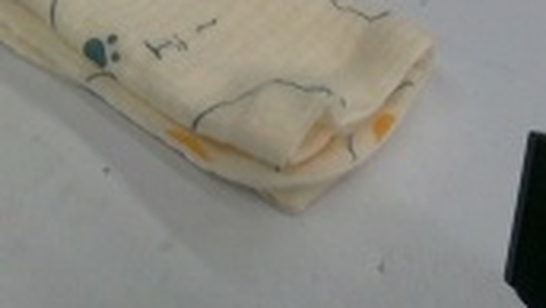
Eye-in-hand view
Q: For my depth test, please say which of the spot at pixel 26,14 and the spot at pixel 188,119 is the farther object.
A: The spot at pixel 26,14
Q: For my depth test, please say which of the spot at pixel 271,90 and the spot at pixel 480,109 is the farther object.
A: The spot at pixel 480,109
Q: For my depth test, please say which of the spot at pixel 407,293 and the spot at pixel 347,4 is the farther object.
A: The spot at pixel 347,4
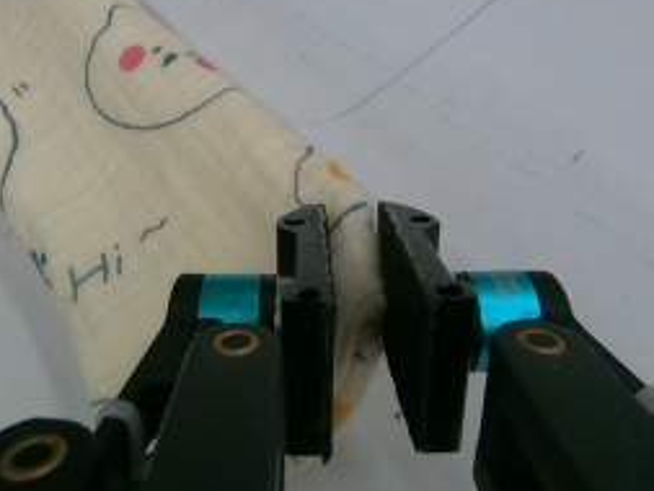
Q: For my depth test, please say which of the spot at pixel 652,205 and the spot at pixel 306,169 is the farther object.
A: The spot at pixel 652,205
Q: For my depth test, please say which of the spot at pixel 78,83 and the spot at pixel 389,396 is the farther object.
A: The spot at pixel 78,83
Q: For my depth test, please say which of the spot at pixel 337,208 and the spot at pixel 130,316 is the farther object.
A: The spot at pixel 130,316
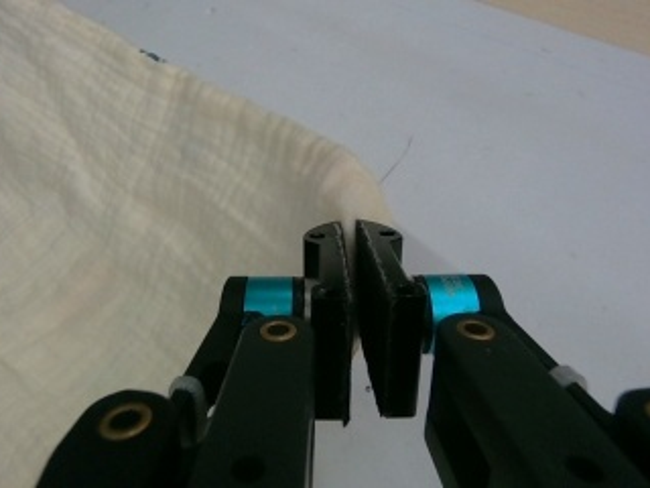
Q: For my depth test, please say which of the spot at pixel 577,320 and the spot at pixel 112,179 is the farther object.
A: The spot at pixel 112,179
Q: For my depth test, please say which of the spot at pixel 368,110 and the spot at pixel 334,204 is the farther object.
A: The spot at pixel 368,110
